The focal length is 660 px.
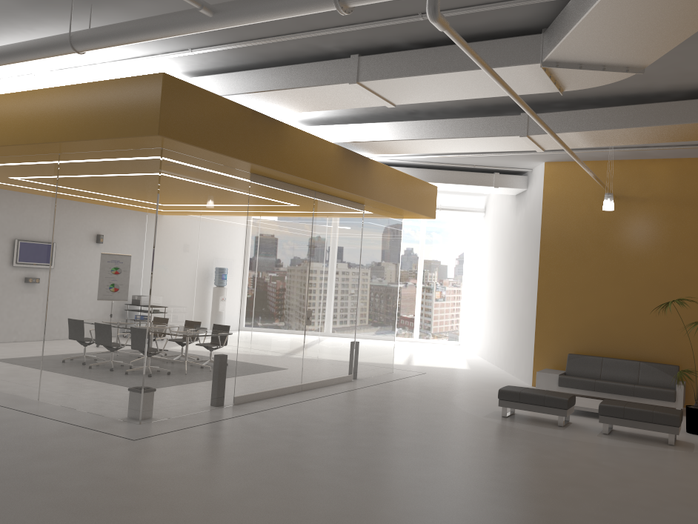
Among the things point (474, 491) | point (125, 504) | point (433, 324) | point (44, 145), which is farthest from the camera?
point (433, 324)

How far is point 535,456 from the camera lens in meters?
7.55

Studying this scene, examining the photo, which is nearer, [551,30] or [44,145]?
[551,30]

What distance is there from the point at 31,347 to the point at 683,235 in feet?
35.8

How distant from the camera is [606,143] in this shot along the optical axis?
30.5 ft

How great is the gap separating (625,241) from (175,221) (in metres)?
8.53

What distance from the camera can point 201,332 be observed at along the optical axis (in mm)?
8584

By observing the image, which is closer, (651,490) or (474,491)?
(474,491)

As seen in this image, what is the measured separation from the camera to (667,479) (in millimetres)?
6945

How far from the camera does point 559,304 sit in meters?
13.0

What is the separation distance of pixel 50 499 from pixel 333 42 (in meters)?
5.29

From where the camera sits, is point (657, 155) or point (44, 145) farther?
point (657, 155)

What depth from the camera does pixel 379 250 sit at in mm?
12899

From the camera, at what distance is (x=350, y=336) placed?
1207cm

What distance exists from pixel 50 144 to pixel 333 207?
4768mm

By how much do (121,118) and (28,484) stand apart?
398cm

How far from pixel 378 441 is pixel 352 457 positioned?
2.78 feet

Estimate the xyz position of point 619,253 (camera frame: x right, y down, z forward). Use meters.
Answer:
(5.11, -0.17, 12.47)

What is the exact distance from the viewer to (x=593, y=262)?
12683 millimetres

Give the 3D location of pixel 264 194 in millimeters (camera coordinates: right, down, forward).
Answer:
(-1245, -989, 9619)

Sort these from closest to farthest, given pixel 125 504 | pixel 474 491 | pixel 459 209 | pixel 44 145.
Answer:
pixel 125 504
pixel 474 491
pixel 44 145
pixel 459 209

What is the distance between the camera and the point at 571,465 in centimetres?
724

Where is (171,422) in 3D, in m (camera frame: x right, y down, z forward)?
(-2.14, 1.94, 7.93)
